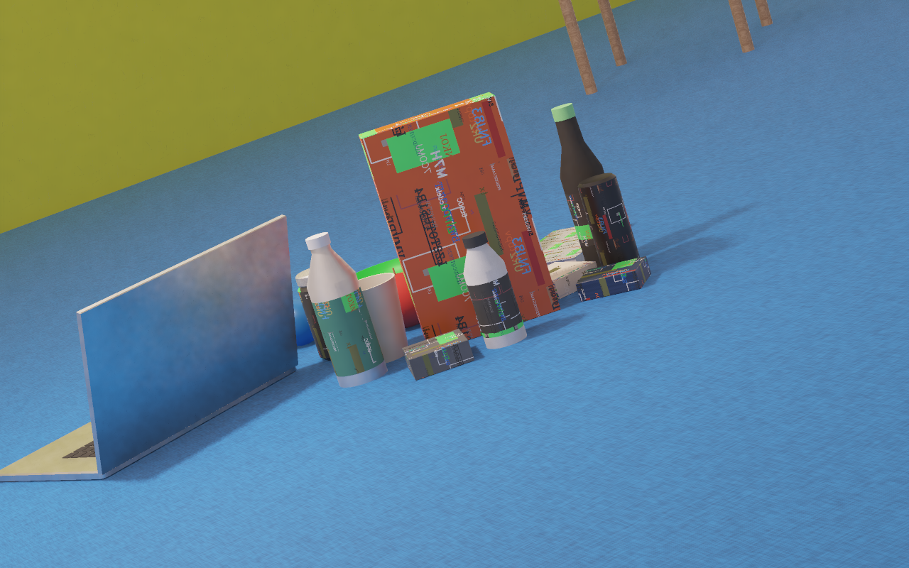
1. Let me know the depth of the box at (438, 354).
roughly 2.27 metres
2. How much further from the camera does the spot at (319, 343) appear to be than the spot at (456, 522)?
roughly 0.79 metres
3. Tell me the distance from the viewpoint to the spot at (163, 3).
roughly 5.55 metres
4. What depth does the camera see the spot at (309, 277) at?
roughly 2.33 metres
